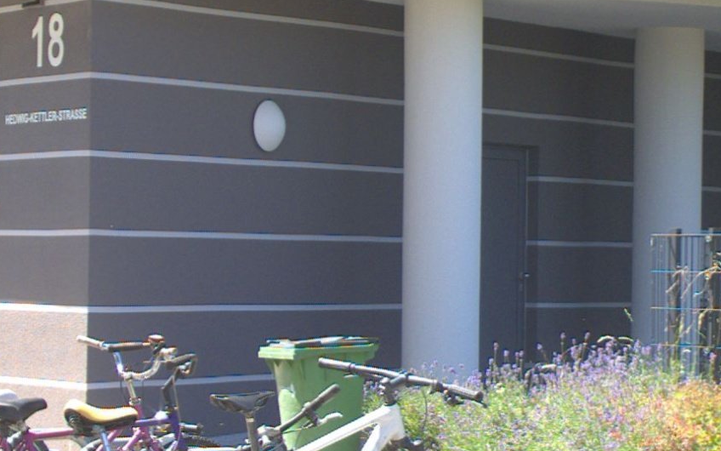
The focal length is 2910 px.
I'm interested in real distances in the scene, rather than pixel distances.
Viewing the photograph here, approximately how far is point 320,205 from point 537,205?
3.23 m

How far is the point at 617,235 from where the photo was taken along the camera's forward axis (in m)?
24.4

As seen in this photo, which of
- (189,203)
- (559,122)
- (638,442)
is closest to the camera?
(638,442)

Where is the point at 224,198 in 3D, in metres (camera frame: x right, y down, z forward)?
(-0.93, -0.18, 20.00)

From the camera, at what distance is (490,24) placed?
20869 millimetres

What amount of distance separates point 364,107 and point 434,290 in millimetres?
1486

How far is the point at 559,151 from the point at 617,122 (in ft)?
3.02

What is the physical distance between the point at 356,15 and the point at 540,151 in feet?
9.65

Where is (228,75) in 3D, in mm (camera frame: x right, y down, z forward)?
(-905, -1018, 19968)

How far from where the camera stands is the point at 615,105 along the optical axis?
24.4 meters

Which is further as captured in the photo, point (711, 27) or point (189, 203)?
point (711, 27)

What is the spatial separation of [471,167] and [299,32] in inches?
61.0

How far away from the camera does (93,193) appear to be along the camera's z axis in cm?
1924

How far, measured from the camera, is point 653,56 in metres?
25.0

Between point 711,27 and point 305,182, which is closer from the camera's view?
point 305,182

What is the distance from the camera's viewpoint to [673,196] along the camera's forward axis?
2371 centimetres

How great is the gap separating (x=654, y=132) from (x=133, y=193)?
712cm

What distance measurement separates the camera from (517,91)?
23.2 metres

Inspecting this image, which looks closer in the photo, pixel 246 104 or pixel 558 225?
pixel 246 104

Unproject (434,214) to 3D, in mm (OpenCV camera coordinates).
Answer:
(528, -79, 20981)

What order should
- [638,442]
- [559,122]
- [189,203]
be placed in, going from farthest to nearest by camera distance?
[559,122] → [189,203] → [638,442]

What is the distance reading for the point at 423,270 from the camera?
72.1ft

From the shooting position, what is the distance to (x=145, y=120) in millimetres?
19240
